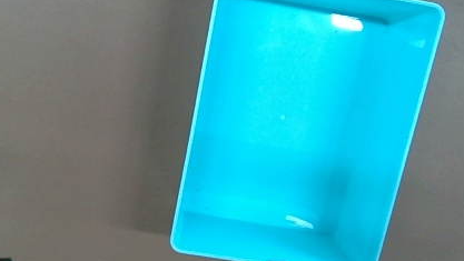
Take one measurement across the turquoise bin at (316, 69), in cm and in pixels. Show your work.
True span ~ 25.3 cm
Edge pixels: (195, 107), (409, 146)
Apparent span = sqrt((409 - 195)**2 + (146 - 107)**2) = 218 px
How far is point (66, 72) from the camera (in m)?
0.562
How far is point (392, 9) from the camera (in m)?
0.488
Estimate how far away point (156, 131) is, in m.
0.574
